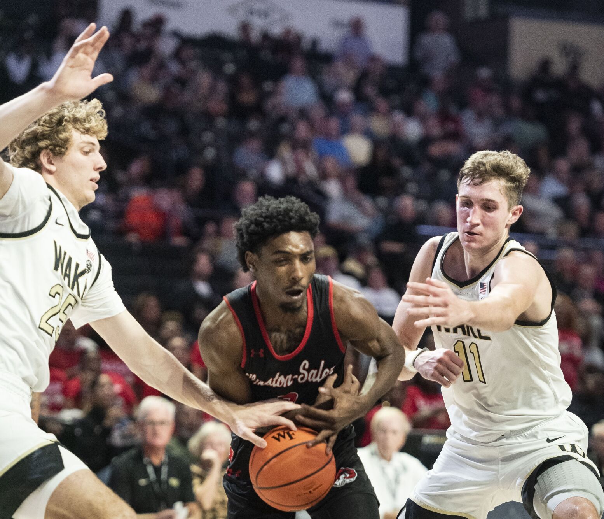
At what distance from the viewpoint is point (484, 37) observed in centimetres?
1727

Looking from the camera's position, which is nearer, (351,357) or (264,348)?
(264,348)

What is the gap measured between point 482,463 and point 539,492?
1.21 ft

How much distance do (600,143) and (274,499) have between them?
521 inches

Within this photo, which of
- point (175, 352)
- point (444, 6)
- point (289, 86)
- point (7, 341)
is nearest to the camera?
point (7, 341)

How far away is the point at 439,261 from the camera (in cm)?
440

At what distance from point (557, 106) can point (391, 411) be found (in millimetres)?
10747

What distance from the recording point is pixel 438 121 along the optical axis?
47.0ft

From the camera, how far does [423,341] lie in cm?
930

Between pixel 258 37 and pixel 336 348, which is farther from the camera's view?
pixel 258 37

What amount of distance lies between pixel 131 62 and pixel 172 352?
252 inches

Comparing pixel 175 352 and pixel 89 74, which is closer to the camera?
pixel 89 74

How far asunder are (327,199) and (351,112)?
2.94m

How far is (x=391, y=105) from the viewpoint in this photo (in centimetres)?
1456

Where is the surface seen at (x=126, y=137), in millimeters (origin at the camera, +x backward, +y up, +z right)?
(-11609, 1740, -2492)

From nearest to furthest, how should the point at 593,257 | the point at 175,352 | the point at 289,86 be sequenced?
the point at 175,352, the point at 593,257, the point at 289,86

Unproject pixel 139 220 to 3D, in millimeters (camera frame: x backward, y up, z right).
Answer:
(-10359, 501, -2066)

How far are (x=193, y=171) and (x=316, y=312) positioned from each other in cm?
733

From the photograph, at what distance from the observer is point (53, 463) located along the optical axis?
318 cm

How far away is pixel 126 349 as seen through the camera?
4086 mm

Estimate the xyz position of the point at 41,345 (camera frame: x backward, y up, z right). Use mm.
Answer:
(-3439, -363, -1100)

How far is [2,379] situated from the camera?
328 cm

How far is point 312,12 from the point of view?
15.6 m
